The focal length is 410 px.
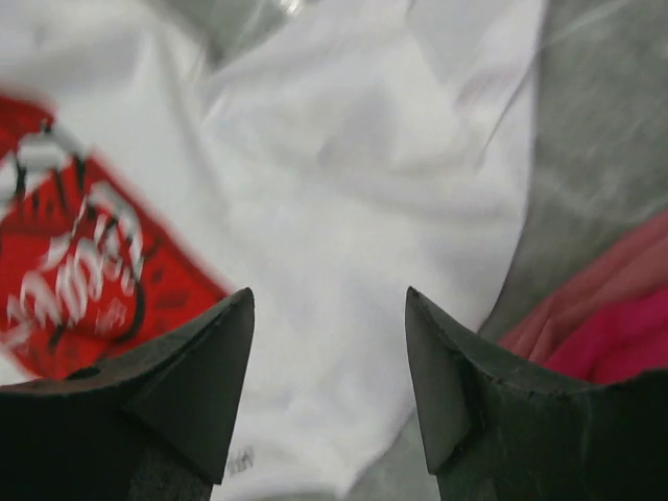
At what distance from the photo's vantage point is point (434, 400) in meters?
0.098

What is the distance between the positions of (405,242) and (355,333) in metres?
0.076

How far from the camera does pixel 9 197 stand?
0.306m

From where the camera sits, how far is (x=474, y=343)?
0.094 m

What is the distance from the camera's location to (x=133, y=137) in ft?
0.923

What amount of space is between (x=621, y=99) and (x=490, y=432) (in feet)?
0.826

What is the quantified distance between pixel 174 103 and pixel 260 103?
0.059 metres

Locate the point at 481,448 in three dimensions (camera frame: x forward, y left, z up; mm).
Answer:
(65, -22, -32)

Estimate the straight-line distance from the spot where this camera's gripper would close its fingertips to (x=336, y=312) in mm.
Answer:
146

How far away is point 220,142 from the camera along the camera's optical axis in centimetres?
27.4

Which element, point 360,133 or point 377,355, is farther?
point 377,355

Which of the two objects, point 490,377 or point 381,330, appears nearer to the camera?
point 490,377

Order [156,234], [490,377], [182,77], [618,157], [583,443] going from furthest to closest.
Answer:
[156,234]
[182,77]
[618,157]
[490,377]
[583,443]

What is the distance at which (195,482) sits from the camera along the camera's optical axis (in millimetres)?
92

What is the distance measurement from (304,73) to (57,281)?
0.816 ft

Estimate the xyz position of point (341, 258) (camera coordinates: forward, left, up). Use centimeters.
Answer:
(28.2, 0.0, -0.7)

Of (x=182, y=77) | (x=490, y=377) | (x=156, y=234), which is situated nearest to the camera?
(x=490, y=377)

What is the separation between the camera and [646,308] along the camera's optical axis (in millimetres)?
206

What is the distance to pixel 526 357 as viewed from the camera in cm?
24.0

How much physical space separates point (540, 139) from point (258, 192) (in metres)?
0.182

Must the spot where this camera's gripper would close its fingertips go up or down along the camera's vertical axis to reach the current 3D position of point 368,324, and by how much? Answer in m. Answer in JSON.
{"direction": "down", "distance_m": 0.035}

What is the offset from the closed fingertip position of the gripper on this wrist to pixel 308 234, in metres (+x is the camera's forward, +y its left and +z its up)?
(0.132, 0.018, 0.028)

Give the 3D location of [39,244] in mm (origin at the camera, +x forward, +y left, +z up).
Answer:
(312, 234, 3)

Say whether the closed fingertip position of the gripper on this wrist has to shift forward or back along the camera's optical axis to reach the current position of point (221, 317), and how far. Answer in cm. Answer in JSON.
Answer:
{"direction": "back", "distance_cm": 3.7}

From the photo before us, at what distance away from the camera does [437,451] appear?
9.6 cm

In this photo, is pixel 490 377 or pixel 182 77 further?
pixel 182 77

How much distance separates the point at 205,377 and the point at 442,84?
219 millimetres
